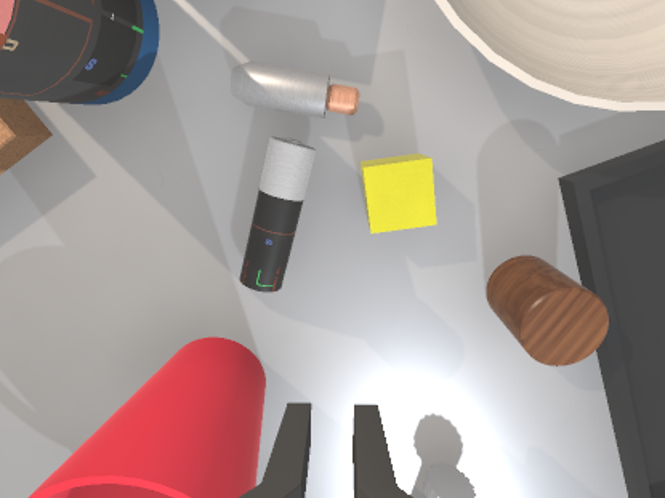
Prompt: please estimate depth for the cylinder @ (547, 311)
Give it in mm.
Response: 163 mm or so.

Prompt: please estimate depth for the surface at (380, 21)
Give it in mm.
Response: 171 mm or so.

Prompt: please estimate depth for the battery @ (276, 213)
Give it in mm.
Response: 177 mm or so.

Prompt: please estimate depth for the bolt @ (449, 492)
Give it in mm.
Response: 223 mm or so.

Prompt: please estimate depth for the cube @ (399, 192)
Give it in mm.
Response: 165 mm or so.

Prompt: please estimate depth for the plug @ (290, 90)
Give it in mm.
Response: 163 mm or so.

